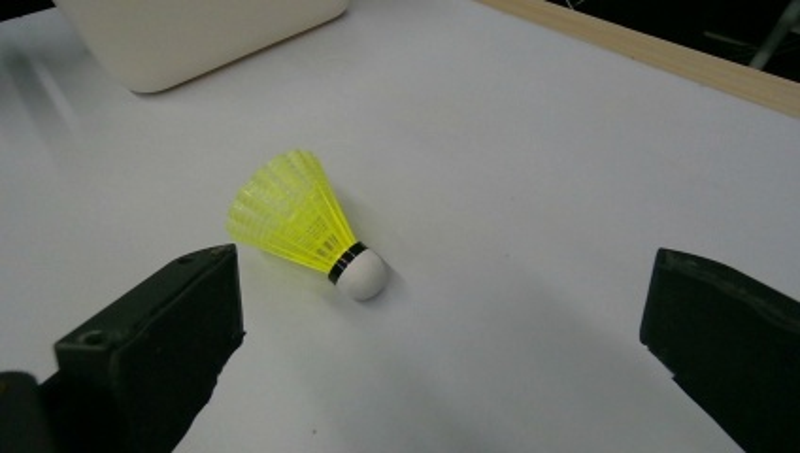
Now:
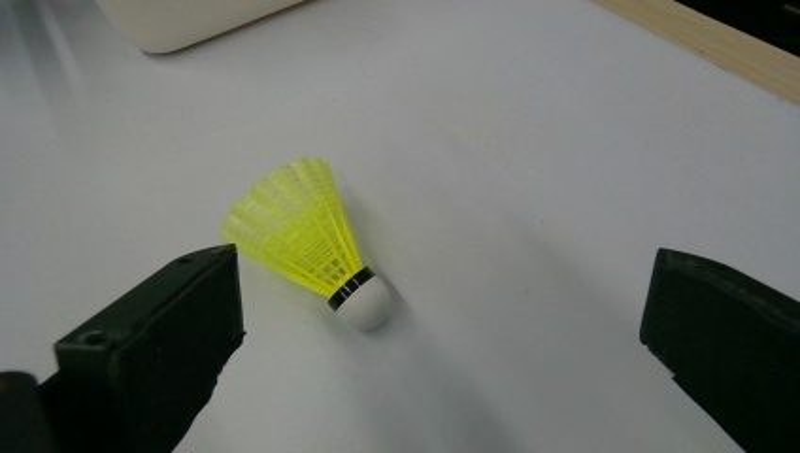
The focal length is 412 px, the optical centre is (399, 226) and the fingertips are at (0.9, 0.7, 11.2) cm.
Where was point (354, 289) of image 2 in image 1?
[351, 260]
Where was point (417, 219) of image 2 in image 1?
[401, 206]
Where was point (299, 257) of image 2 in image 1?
[298, 235]
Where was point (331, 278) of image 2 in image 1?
[328, 253]
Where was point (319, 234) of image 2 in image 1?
[316, 213]
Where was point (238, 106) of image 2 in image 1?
[228, 129]
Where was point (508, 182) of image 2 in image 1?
[480, 169]
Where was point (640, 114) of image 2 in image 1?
[589, 107]
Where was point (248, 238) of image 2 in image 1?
[251, 222]
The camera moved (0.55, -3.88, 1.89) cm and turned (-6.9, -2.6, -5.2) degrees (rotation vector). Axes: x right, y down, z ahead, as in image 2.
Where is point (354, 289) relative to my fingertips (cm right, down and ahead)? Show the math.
Same point in image 1: (351, 260)
Lens distortion: small
Without the rotation = (351, 260) rotated by (6.9, 2.6, 5.2) degrees = (369, 207)
Shift in y = 207 - 289 = -82 px
Pixels from centre = 207 - 226 = -19 px
Depth = (focal length * move down - pixels from centre * move ahead) / shift = (412 * (-3.88) - (-19) * 1.89) / (-82) = (-1598.56 - (-35.91)) / (-82) = -1562.65 / (-82) = 19.1 cm
Right of the camera = (x - centre x) * depth / focal length = (354 - 399) * 19.1 / 412 = -2.1 cm
Down from the camera = (y - centre y) * depth / focal length = (289 - 226) * 19.1 / 412 = 2.9 cm
Offset = (right, down, depth) - fingertips = (-2.1, 2.9, 19.1) - (0.9, 0.7, 11.2) = (-3.0, 2.2, 7.9) cm
Would the fingertips close on that exact spot? no
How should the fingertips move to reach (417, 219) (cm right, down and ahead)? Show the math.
Same point in image 1: (401, 206)
Lens distortion: small
Without the rotation = (401, 206) rotated by (6.9, 2.6, 5.2) degrees = (424, 157)
Shift in y = 157 - 219 = -62 px
Pixels from centre = 157 - 226 = -69 px
Depth = (focal length * move down - pixels from centre * move ahead) / shift = (412 * (-3.88) - (-69) * 1.89) / (-62) = (-1598.56 - (-130.41)) / (-62) = -1468.15 / (-62) = 23.7 cm
Right of the camera = (x - centre x) * depth / focal length = (417 - 399) * 23.7 / 412 = 1.0 cm
Down from the camera = (y - centre y) * depth / focal length = (219 - 226) * 23.7 / 412 = -0.4 cm
Offset = (right, down, depth) - fingertips = (1.0, -0.4, 23.7) - (0.9, 0.7, 11.2) = (0.1, -1.1, 12.5) cm
Would the fingertips close on that exact spot? no
